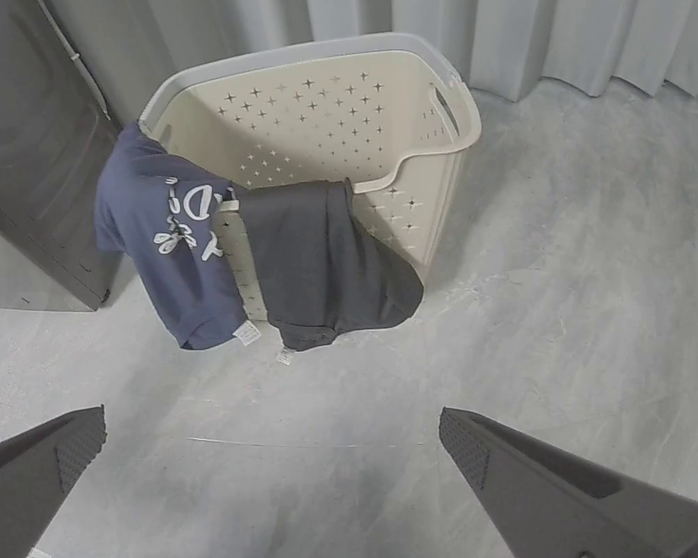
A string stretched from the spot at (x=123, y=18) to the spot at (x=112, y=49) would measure 8.1cm.
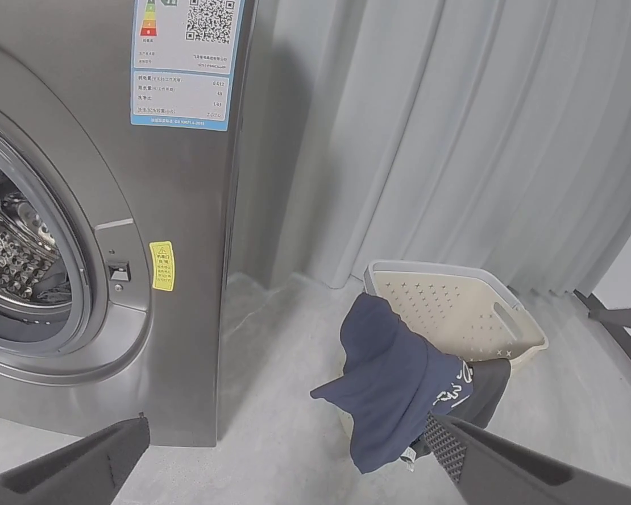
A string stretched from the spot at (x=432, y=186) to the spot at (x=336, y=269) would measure 40.7cm.
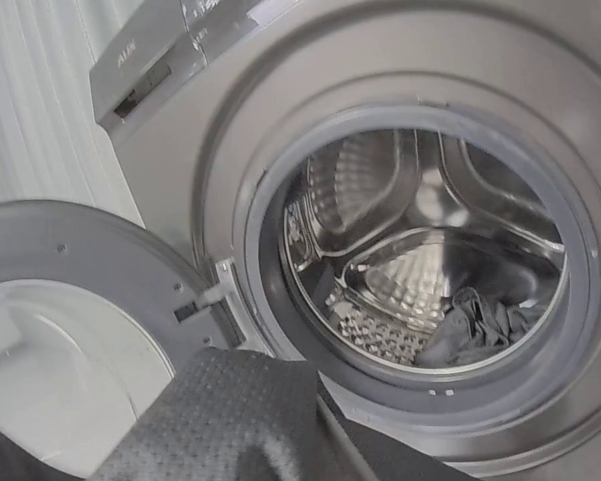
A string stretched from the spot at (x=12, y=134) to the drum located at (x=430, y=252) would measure 232.2cm.
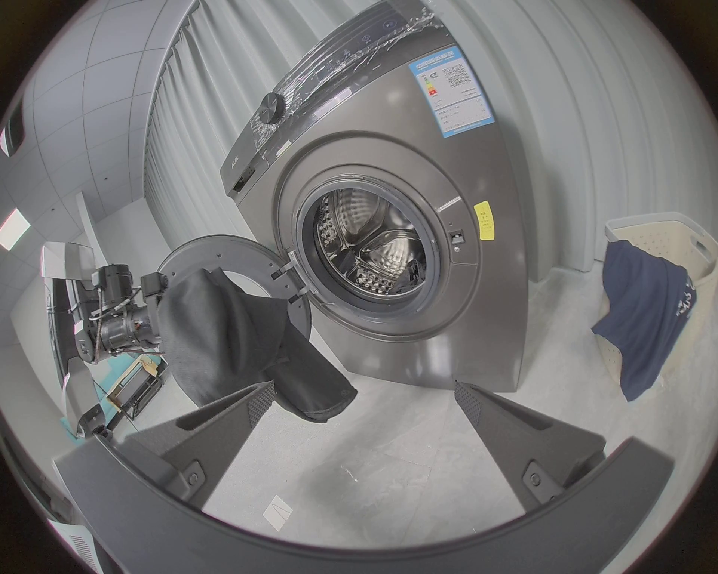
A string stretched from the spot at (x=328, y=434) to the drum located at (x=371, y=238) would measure 70.0cm.
